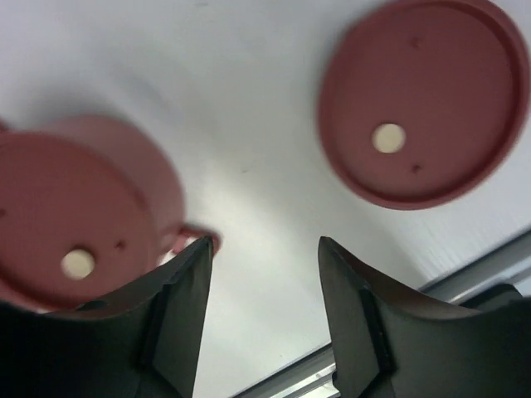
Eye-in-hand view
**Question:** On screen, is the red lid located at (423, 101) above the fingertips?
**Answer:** yes

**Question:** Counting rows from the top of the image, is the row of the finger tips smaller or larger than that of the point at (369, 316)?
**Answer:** smaller

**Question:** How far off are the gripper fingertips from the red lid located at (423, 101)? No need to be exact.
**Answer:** about 7 in

